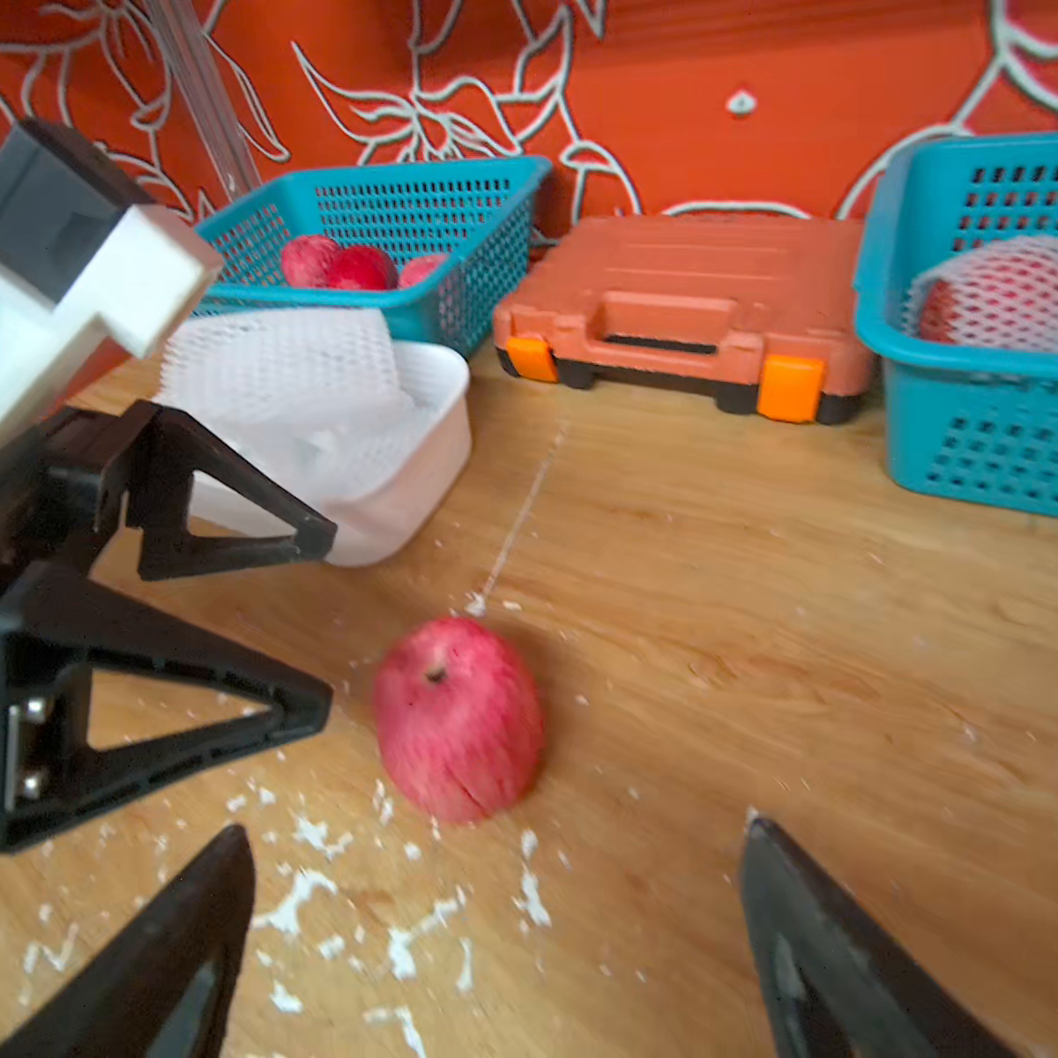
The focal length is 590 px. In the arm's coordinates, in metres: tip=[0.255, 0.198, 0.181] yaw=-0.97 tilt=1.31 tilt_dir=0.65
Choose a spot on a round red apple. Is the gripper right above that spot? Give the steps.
Round red apple: at (457, 703)
Spot straight below the gripper: (589, 1050)
Error right in the image ≈ -0.037 m
Error up in the image ≈ 0.091 m
Image right, in the arm's axes = (cos(yaw), sin(yaw)) = (cos(-0.97), sin(-0.97)) = (0.565, -0.825)
Image up, in the arm's axes = (-sin(yaw), cos(yaw)) = (0.825, 0.565)
Move = error right × image right + error up × image up = -0.037 × (0.565, -0.825) + 0.091 × (0.825, 0.565) = (0.054, 0.082) m
Target = tip + move = (0.255, 0.198) + (0.054, 0.082) = (0.309, 0.280) m
Length of the move = √(0.054² + 0.082²) = 0.098 m
Lined up (within 0.02 m)? 0.098 ≥ 0.02, so no
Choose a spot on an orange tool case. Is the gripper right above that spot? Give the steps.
Orange tool case: at (709, 302)
Spot straight below the gripper: (589, 1050)
Error right in the image ≈ 0.129 m
Error up in the image ≈ 0.371 m
Image right, in the arm's axes = (cos(yaw), sin(yaw)) = (cos(-0.97), sin(-0.97)) = (0.565, -0.825)
Image up, in the arm's axes = (-sin(yaw), cos(yaw)) = (0.825, 0.565)
Move = error right × image right + error up × image up = 0.129 × (0.565, -0.825) + 0.371 × (0.825, 0.565) = (0.379, 0.103) m
Target = tip + move = (0.255, 0.198) + (0.379, 0.103) = (0.634, 0.301) m
Length of the move = √(0.379² + 0.103²) = 0.393 m
Lined up (within 0.02 m)? 0.393 ≥ 0.02, so no
